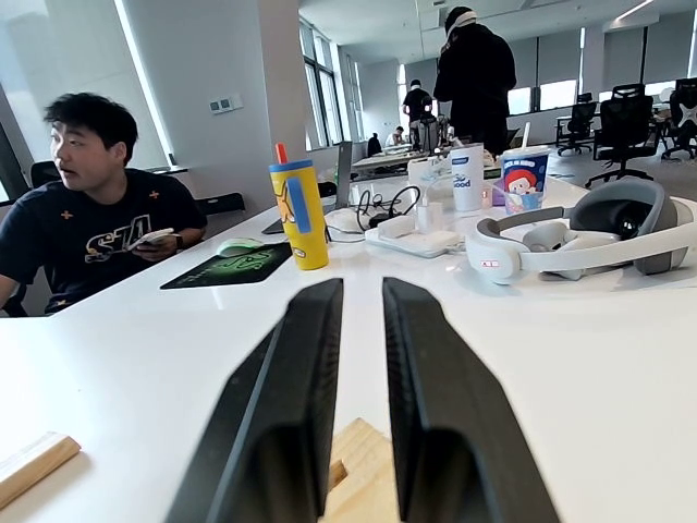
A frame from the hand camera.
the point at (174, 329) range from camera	50 cm.
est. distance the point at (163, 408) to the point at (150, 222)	97 cm.
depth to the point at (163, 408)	33 cm.
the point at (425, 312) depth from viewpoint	8 cm.
